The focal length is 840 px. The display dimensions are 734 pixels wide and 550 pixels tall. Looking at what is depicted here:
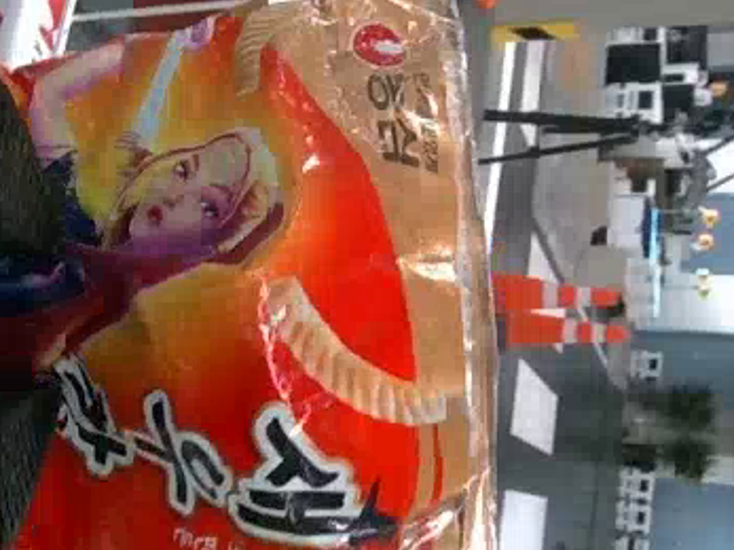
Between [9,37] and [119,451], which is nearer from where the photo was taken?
[119,451]

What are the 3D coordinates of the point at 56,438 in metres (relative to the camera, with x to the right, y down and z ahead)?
(-0.062, 0.033, 0.163)

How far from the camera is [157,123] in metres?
0.173

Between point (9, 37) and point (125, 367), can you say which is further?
point (9, 37)

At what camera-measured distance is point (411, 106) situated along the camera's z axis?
0.589 feet

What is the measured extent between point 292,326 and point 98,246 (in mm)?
44

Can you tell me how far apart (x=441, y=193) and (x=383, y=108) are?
0.022 metres

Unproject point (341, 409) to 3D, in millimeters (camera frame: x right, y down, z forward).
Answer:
(-5, 27, 164)

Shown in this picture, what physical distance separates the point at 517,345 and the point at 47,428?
5.089 metres

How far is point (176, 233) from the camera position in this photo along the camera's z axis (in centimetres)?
16.7

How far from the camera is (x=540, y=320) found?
4.678 meters

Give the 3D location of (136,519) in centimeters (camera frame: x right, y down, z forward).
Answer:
(-4.6, 4.9, 16.3)

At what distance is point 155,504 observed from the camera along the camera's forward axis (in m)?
0.163

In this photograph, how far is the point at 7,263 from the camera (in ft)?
0.556

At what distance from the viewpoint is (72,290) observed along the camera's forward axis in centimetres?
16.8

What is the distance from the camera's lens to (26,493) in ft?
0.497

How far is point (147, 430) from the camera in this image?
0.524 feet

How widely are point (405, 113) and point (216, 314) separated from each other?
5.9cm

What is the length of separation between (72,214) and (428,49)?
83 mm

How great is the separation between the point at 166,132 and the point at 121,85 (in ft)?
0.052
